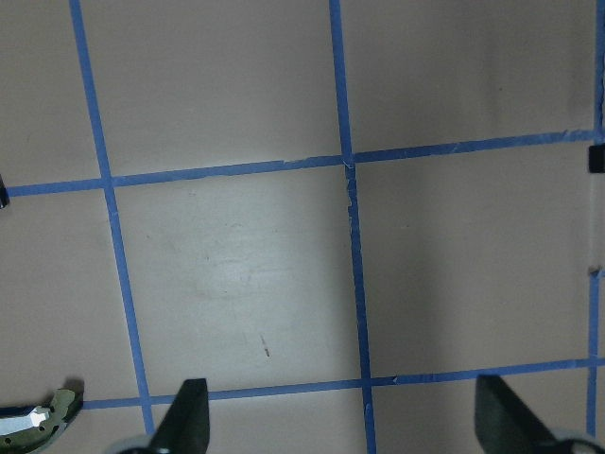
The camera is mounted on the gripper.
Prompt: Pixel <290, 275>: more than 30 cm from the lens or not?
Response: Yes.

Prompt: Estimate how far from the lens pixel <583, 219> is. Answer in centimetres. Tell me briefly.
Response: From where the picture was taken, pixel <583, 219> is about 43.3 cm away.

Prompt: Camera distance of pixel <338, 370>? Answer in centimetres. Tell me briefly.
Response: Pixel <338, 370> has a depth from the camera of 46.5 cm.

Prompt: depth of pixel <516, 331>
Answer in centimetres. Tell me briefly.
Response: The camera sees pixel <516, 331> at a depth of 45.5 cm.

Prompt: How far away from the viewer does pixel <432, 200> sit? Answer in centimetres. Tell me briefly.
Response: The depth of pixel <432, 200> is 43.2 cm.

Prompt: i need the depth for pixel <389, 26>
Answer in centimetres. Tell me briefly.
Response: From the viewpoint of this photo, pixel <389, 26> is 40.3 cm away.

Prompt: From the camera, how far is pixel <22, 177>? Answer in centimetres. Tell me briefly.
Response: Pixel <22, 177> has a depth from the camera of 43.1 cm.

